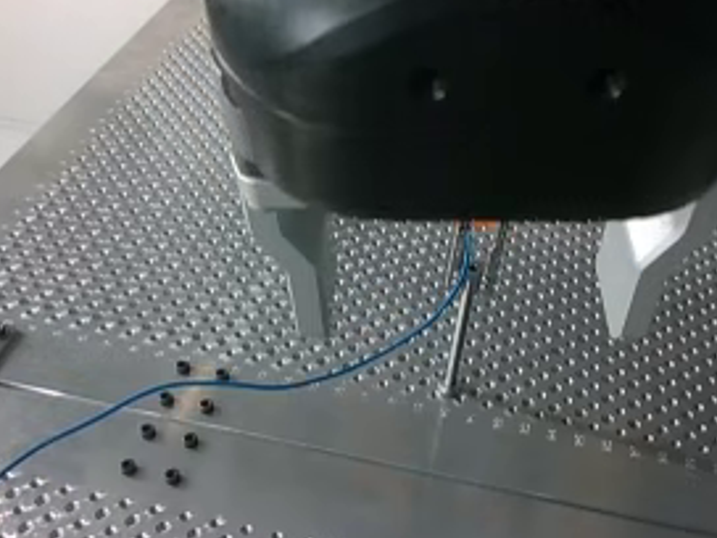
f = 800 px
What's the depth of the upright post @ (459, 333) in this frame? Don't use digits.
fifty-six centimetres
What's the depth of the spot at pixel (156, 299) in this frame? Don't use digits.
sixty-six centimetres
What's the depth of the spot at pixel (180, 17) in this frame? Don't use digits.
one hundred four centimetres
What's the depth of the spot at pixel (344, 370) in this frame? Don't use digits.
sixty-one centimetres
What's the depth of the spot at pixel (544, 462) in this frame? Don't use digits.
fifty-six centimetres
What's the depth of the spot at pixel (27, 352) in this frame? Don't use digits.
sixty-one centimetres
For the log: distance between the spot at pixel (180, 17) and the upright post @ (459, 333)? Don't use digits.
sixty-seven centimetres
